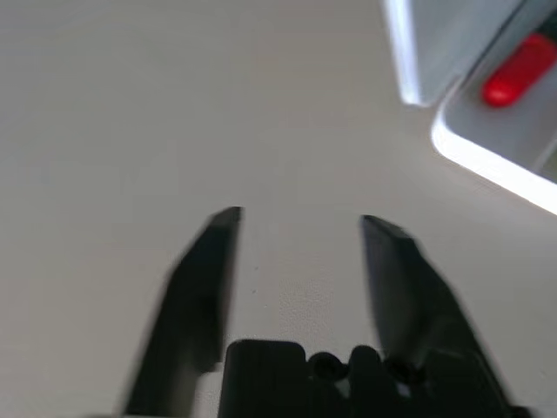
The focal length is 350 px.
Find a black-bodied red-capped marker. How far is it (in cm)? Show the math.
Position in the image: (534, 56)
Endpoints: (515, 50), (540, 76)
Size in pixels = sqrt((540 - 515)**2 + (76 - 50)**2) = 36 px
Physical size ~ 1.6 cm
Distance = focal length * physical size / size in pixels = 350 * 1.6 / 36 = 15.6 cm
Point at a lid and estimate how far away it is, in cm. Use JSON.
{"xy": [439, 38], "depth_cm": 14.4}
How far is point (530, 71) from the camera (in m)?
0.153
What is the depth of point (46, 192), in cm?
22.6
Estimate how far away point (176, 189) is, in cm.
19.9
